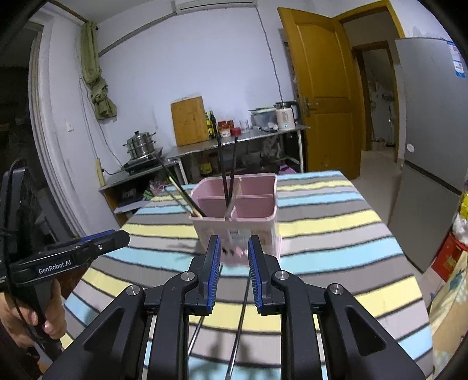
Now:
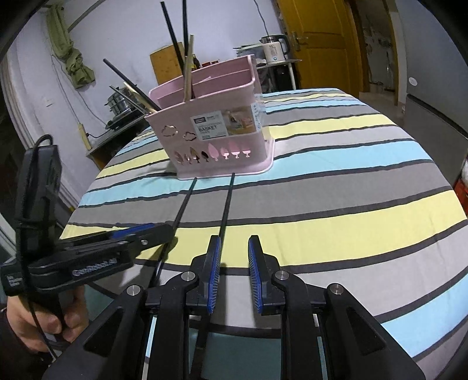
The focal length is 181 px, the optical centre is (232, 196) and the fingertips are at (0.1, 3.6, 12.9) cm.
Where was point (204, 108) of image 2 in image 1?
[239, 226]
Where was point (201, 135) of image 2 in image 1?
[232, 241]
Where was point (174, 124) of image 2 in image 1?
[213, 229]
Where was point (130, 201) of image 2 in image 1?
[165, 271]
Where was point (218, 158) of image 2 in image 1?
[242, 255]
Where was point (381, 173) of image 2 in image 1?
[354, 271]
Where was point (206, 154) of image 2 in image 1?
[233, 251]
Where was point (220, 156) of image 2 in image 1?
[243, 254]
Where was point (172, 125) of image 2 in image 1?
[212, 230]
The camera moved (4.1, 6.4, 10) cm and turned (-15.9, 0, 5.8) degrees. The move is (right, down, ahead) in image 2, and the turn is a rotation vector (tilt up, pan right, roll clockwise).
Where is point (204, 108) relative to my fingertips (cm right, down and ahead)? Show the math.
Same point in image 1: (239, 226)
Lens distortion: too large to triangulate
Depth ≈ 17.6 cm
Right of the camera ≈ -3.0 cm
Down from the camera ≈ -9.4 cm
From the fingertips = (right, down, depth) − fingertips = (-3.0, -9.4, 17.6) − (0.1, 3.6, 12.9) = (-3.1, -13.0, 4.7) cm
Between the fingers? no
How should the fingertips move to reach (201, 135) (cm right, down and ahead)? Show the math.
Same point in image 1: (232, 241)
Lens distortion: too large to triangulate
Depth ≈ 20.4 cm
Right of the camera ≈ -3.7 cm
Down from the camera ≈ -7.3 cm
From the fingertips = (right, down, depth) − fingertips = (-3.7, -7.3, 20.4) − (0.1, 3.6, 12.9) = (-3.8, -10.9, 7.5) cm
Between the fingers? no
